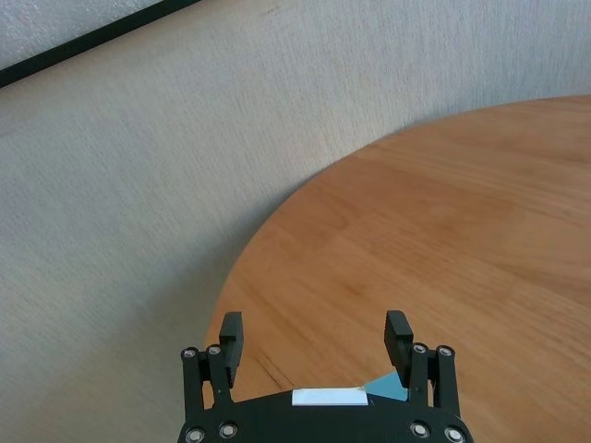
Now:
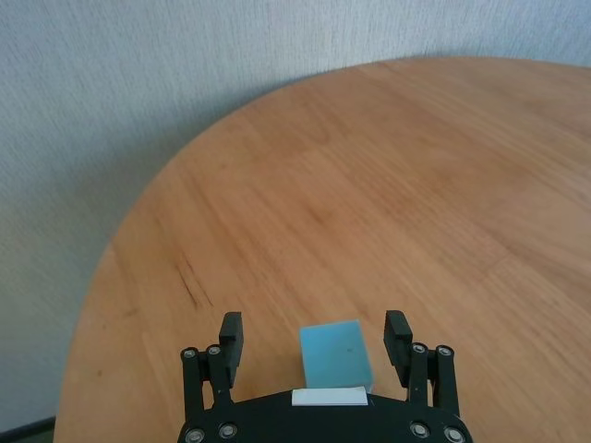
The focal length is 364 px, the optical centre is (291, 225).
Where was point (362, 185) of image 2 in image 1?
[383, 254]
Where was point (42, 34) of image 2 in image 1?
[118, 211]
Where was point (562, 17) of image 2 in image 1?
[508, 63]
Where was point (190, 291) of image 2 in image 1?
[274, 378]
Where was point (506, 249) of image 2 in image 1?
[515, 276]
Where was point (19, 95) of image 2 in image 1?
[106, 257]
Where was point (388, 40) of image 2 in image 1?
[370, 127]
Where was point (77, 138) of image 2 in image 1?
[150, 276]
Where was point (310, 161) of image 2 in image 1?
[337, 246]
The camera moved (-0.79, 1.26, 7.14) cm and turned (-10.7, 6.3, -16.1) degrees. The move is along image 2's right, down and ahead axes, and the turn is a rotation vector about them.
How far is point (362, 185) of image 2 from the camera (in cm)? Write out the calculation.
In image 1: (383, 254)
Lens distortion: small
Corrected for the turn = (383, 254) rotated by (10.7, -6.3, 16.1) degrees = (340, 205)
Shift in x = 340 − 362 = -22 px
Pixels from centre = 340 − 291 = 49 px
Depth = (focal length × move right − pixels from centre × move ahead) ÷ shift = (364 × (-0.79) − 49 × 7.14) ÷ (-22) = (-287.56 − 349.86) ÷ (-22) = -637.42 ÷ (-22) = 29.0 cm
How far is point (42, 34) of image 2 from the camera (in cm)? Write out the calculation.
In image 1: (118, 211)
Lens distortion: small
Corrected for the turn = (118, 211) rotated by (10.7, -6.3, 16.1) degrees = (80, 80)
Shift in y = 80 − 34 = 46 px
Pixels from centre = 80 − 225 = -145 px
Depth = (focal length × move down − pixels from centre × move ahead) ÷ shift = (364 × 1.26 − (-145) × 7.14) ÷ 46 = (458.64 − (-1035.3)) ÷ 46 = 1493.94 ÷ 46 = 32.5 cm
